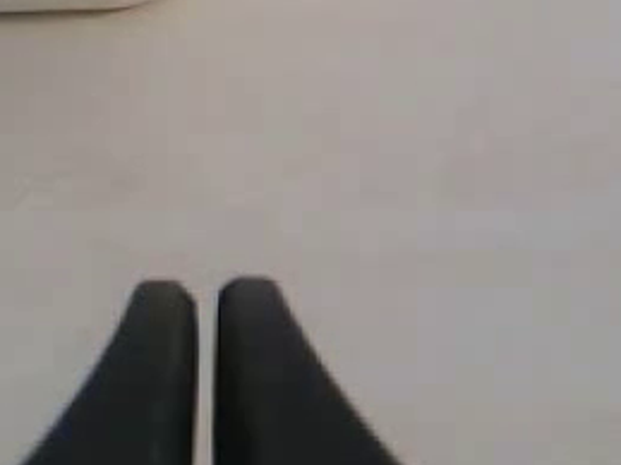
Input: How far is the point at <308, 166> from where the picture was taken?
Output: 0.405 m, roughly.
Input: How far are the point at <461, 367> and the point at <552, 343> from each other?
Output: Best guess: 0.028 m.
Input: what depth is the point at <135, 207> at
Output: Maybe 0.388 m.
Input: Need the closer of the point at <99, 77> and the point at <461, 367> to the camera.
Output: The closer one is the point at <461, 367>.
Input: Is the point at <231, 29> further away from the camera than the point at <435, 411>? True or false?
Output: true
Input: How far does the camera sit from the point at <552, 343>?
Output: Around 0.355 m.
